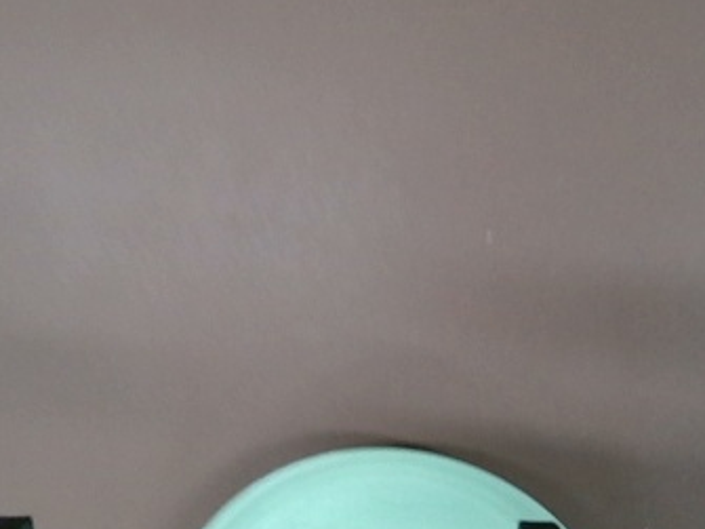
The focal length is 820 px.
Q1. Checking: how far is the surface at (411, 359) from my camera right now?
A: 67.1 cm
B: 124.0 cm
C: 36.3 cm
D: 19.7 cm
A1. C

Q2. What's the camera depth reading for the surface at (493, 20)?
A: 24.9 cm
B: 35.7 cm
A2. B

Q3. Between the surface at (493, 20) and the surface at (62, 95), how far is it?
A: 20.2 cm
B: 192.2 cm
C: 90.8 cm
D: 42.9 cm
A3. A

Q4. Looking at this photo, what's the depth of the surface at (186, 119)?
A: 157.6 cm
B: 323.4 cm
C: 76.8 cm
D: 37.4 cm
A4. D

